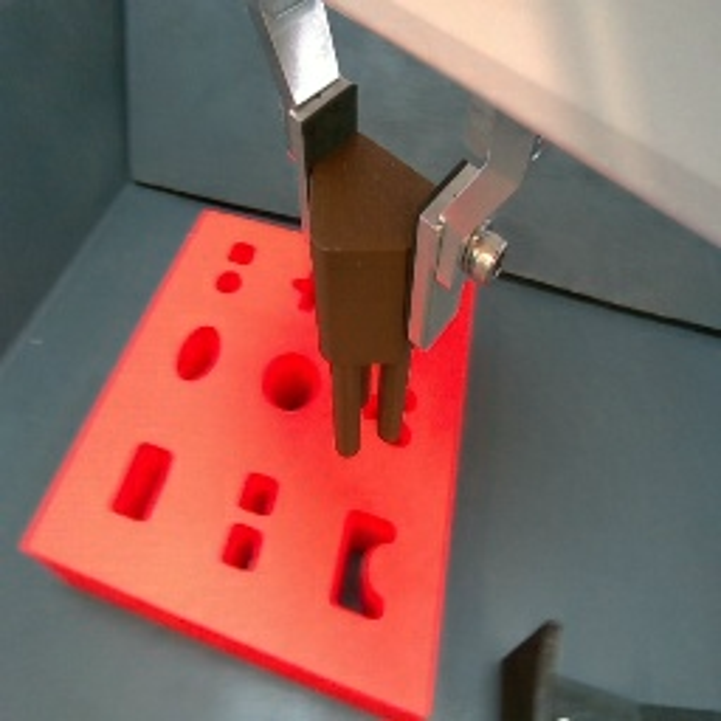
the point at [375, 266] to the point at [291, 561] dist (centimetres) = 16.2
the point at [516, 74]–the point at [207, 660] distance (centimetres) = 28.2
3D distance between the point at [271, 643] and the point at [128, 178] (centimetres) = 40.5
